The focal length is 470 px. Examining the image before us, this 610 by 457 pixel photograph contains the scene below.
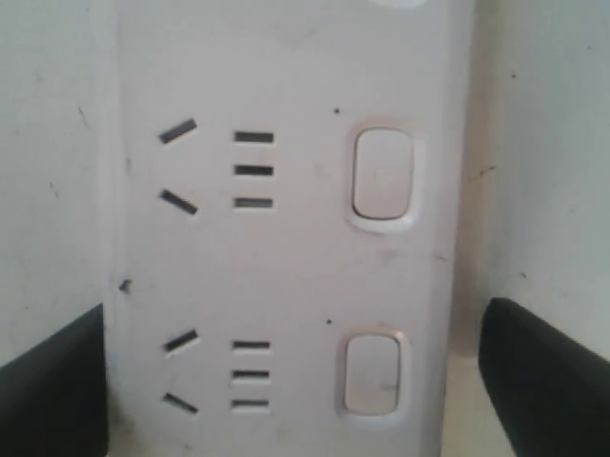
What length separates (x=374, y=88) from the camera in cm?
7.8

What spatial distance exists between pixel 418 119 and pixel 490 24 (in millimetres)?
37

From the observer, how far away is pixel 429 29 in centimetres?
7.9

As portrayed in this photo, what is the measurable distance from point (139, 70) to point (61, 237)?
50 millimetres

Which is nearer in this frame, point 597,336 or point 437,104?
point 437,104

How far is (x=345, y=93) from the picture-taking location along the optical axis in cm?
7.8

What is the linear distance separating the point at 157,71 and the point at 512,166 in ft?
0.250

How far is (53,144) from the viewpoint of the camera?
0.104 m

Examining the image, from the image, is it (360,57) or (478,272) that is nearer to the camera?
(360,57)

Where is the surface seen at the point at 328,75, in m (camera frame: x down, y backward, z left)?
(-0.022, -0.078, -0.004)

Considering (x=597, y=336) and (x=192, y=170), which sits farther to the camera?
(x=597, y=336)

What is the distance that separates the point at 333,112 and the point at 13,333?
3.56 inches

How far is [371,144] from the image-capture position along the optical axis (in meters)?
0.080

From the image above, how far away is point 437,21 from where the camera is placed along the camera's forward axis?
7.9 centimetres

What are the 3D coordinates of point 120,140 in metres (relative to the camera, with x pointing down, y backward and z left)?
(-0.011, -0.078, 0.030)

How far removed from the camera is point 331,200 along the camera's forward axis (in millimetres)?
81

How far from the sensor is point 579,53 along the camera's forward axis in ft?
0.330

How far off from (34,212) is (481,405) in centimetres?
11.3

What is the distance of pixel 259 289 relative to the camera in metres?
0.082

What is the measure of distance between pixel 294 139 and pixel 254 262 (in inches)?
0.88

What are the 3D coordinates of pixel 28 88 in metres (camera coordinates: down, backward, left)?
(-0.026, -0.102, 0.059)
